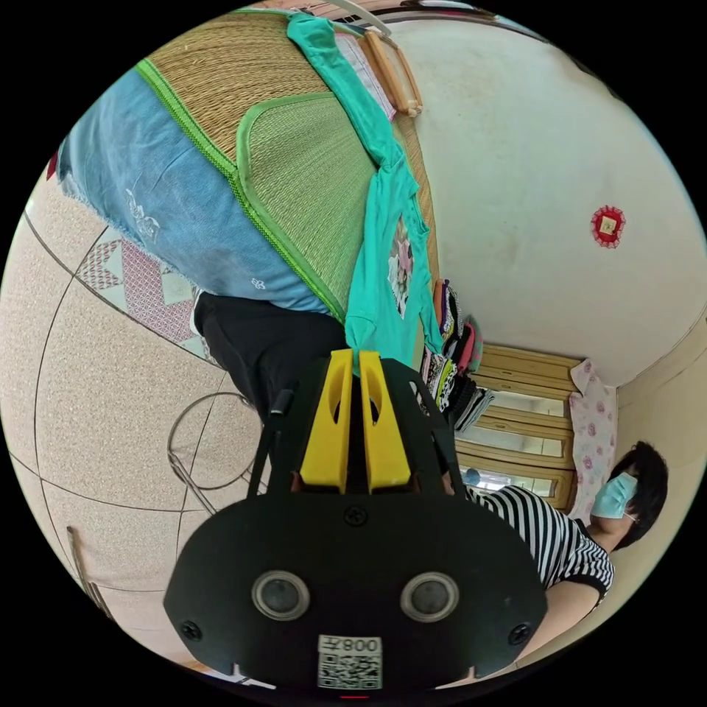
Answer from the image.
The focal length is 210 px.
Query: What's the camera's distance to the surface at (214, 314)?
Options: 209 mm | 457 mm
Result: 457 mm
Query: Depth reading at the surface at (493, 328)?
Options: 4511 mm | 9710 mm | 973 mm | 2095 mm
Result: 2095 mm
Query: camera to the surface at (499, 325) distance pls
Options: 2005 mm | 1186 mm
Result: 2005 mm
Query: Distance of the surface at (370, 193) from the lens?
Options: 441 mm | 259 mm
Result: 441 mm
